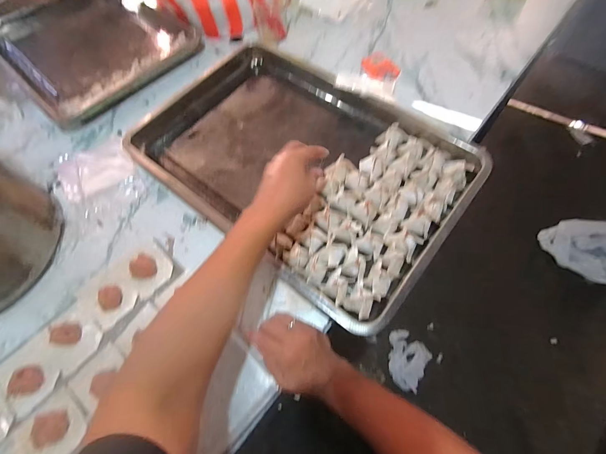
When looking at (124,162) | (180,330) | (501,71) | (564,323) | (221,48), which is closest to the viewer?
(180,330)

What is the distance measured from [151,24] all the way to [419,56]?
0.761 meters

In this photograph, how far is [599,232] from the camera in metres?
1.096

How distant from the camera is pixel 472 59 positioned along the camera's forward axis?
2.264 ft

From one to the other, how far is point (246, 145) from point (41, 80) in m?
0.582

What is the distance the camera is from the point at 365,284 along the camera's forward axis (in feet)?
1.498

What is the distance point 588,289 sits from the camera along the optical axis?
1.099m

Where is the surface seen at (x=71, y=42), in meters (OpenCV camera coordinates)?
(-0.729, -0.581, 0.928)

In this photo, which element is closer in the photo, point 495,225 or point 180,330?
point 180,330

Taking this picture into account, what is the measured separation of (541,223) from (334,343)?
3.127 ft

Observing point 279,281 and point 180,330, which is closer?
point 180,330

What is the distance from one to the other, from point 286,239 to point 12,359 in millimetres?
448

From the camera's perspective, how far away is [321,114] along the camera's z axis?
2.095ft

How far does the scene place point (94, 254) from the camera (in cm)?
52.0

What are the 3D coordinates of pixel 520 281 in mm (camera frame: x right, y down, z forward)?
(901, 224, 1220)

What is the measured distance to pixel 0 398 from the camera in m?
0.420

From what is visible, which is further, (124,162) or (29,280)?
(124,162)

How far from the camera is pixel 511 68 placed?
0.654 meters

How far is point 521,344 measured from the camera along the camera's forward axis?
108.6cm

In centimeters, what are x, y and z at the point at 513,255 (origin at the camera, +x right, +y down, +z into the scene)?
(88.6, 11.8, 123.6)

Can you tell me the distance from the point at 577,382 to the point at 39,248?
1.605m

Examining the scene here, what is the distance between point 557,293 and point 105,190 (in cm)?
152.5

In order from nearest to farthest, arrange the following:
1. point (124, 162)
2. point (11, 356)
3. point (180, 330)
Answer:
point (180, 330) < point (11, 356) < point (124, 162)
